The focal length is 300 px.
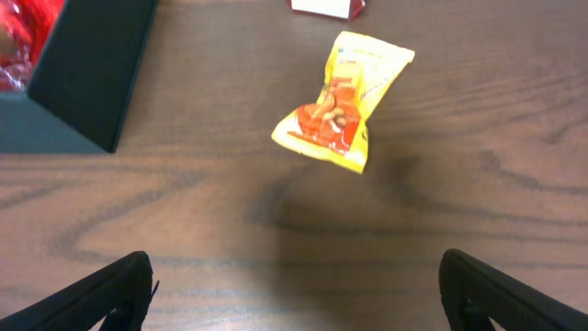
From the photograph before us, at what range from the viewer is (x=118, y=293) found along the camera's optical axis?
0.081 m

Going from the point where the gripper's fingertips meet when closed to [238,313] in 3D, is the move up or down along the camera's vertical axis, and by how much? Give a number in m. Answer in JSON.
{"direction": "down", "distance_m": 0.058}

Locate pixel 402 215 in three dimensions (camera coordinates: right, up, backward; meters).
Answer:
(0.076, -0.035, -0.204)

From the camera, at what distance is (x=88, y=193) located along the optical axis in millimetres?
221

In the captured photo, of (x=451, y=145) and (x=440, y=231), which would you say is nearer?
(x=440, y=231)

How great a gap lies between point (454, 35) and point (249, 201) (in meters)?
0.231

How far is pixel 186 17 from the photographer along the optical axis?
288mm

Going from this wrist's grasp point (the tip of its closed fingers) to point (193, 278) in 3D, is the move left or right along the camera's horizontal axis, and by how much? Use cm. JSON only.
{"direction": "left", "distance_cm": 6.4}

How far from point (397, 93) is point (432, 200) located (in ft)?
0.300

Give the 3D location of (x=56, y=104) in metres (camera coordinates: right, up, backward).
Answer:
(-0.142, 0.036, -0.178)

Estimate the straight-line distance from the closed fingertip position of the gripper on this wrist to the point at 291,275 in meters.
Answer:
0.104

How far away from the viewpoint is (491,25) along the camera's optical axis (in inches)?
10.47

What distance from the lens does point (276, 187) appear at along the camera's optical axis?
216 mm

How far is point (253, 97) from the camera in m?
0.248

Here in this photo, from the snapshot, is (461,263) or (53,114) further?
(53,114)

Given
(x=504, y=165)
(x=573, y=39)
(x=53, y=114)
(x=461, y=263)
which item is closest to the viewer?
(x=461, y=263)

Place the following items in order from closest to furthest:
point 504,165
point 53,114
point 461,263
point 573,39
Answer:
1. point 461,263
2. point 53,114
3. point 504,165
4. point 573,39

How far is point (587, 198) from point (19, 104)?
36.2 centimetres

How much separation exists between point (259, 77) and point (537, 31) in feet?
0.813

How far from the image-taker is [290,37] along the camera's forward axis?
27.2cm

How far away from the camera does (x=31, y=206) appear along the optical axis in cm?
21.9

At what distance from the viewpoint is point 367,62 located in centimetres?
22.5

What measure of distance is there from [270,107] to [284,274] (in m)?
0.129

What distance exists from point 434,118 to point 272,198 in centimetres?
14.0

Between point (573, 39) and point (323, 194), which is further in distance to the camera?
point (573, 39)

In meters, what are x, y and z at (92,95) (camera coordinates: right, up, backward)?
(-0.140, 0.049, -0.209)

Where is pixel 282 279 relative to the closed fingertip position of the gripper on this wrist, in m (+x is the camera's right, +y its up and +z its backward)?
(-0.005, -0.039, -0.097)
